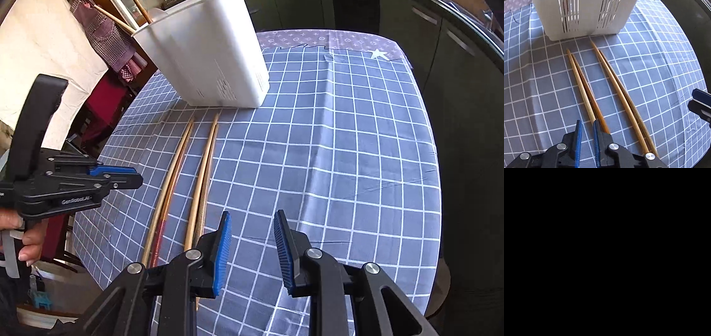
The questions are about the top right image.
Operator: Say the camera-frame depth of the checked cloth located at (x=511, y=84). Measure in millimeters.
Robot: 145
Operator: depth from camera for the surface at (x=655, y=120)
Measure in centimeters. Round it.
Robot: 18
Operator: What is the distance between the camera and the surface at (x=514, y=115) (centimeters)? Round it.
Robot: 13
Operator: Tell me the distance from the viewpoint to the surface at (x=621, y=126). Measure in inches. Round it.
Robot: 7
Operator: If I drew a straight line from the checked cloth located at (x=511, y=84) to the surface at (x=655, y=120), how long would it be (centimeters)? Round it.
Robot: 25
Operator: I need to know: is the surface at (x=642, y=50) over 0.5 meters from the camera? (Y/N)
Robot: N
